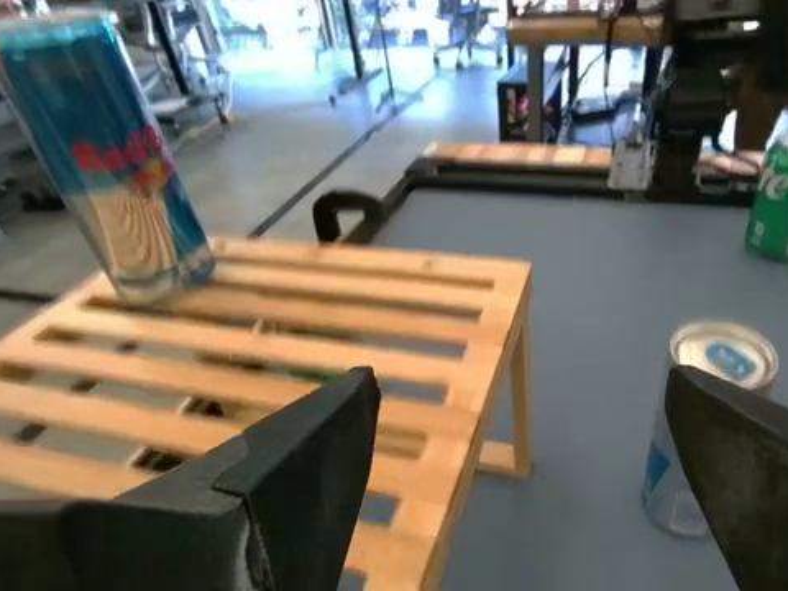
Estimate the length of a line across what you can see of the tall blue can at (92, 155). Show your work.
Physical size ≈ 5.4 cm
Opposite edges: (49, 174), (158, 127)
Size in the image = sqrt((158 - 49)^2 + (174 - 127)^2) = 119 px
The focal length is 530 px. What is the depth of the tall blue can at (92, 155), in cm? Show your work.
Distance = focal length * physical size / size in the image = 530 * 5.4 / 119 = 24.1 cm
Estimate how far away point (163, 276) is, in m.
0.278
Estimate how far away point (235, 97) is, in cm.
466.6
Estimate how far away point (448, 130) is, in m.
3.681
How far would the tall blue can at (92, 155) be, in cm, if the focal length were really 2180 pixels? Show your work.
Distance = focal length * physical size / size in the image = 2180 * 5.4 / 119 = 98.9 cm
